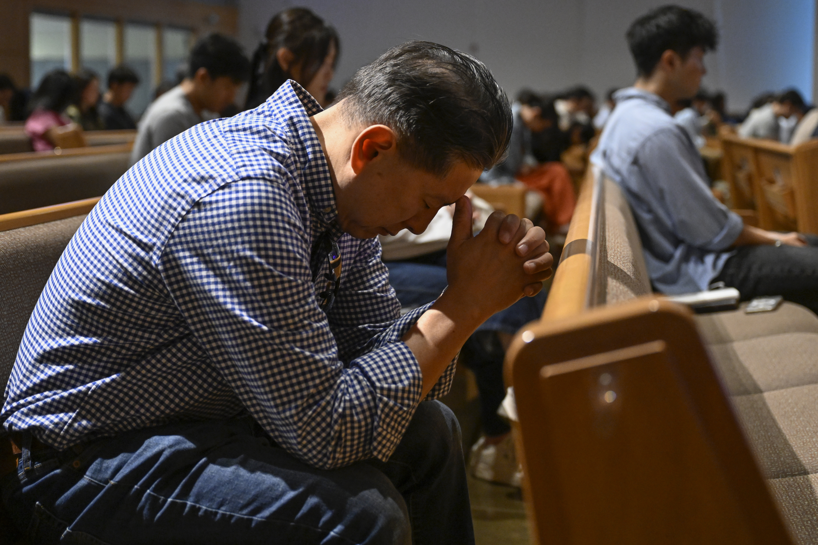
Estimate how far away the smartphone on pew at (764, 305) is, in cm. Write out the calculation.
Edges: (746, 306), (782, 302)
Physical span ≈ 9.7 cm
Span in pixels = sqrt((782 - 746)^2 + (306 - 302)^2) = 36 px
Focal length ≈ 680 px
Depth = focal length * physical span / span in pixels = 680 * 9.7 / 36 = 183.2 cm
